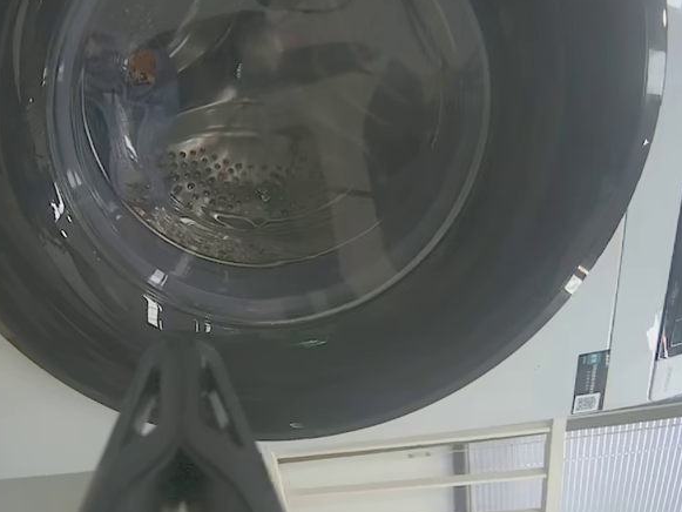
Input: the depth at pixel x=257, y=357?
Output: Looks like 44.2 centimetres.
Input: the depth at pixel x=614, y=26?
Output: Looks like 35.5 centimetres.
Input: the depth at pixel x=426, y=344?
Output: Looks like 43.9 centimetres.
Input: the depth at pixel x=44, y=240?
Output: Looks like 37.3 centimetres.
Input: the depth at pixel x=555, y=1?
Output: Looks like 35.6 centimetres.
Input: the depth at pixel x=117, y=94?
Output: Looks like 38.6 centimetres.
